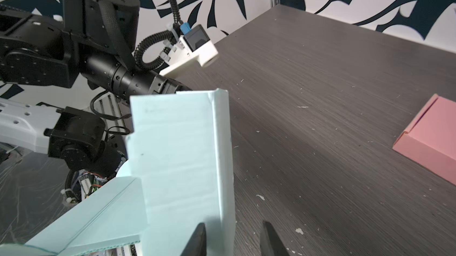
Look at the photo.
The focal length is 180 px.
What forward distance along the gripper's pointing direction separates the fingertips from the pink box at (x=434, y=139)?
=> 6.8 inches
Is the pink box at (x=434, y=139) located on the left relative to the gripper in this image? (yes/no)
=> no
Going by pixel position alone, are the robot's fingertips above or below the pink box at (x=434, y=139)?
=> below
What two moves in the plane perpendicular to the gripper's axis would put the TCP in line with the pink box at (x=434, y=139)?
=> right: 11.5 inches, down: 1.9 inches
